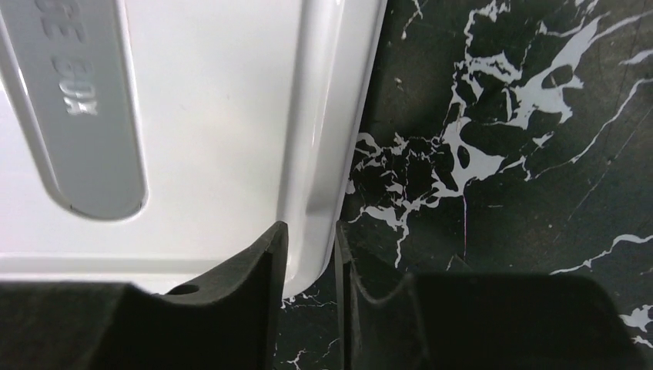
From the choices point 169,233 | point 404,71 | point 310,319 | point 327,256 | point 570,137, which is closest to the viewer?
point 570,137

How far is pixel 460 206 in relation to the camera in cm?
15.1

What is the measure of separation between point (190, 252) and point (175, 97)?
0.079 m

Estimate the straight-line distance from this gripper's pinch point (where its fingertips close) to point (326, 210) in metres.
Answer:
0.024

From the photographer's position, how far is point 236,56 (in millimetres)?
136

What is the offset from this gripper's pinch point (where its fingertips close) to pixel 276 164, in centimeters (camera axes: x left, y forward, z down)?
(1.6, 1.0, -2.9)

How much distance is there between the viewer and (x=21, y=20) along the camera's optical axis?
13.1cm

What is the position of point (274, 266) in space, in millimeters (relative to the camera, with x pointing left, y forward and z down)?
(17, 109, 25)

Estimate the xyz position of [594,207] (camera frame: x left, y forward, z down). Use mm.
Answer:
(-102, 125, 7)

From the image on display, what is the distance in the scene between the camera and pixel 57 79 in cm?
13.9

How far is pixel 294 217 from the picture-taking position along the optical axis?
175mm

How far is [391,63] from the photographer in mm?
142

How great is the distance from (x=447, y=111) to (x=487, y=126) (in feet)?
0.056

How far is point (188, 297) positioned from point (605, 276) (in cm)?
15.6

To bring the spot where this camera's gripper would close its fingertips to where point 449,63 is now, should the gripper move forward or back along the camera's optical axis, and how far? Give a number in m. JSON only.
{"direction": "back", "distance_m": 0.018}

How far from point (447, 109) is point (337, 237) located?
70 mm

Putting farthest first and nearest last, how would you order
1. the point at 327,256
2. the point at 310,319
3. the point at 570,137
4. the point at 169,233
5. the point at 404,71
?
1. the point at 310,319
2. the point at 327,256
3. the point at 169,233
4. the point at 404,71
5. the point at 570,137

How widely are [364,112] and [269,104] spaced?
0.044m

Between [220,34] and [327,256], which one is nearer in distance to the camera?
[220,34]

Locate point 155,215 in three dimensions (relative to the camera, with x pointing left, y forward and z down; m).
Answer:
(0.084, 0.163, 0.013)

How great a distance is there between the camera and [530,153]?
0.424ft

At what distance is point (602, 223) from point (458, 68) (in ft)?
0.266

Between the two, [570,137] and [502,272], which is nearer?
[570,137]

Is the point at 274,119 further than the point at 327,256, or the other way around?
the point at 327,256

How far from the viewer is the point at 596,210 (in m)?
0.125

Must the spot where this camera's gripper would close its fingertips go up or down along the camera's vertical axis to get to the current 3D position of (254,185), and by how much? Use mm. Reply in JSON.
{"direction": "up", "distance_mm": 19}

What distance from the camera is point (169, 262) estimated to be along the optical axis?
0.581 ft
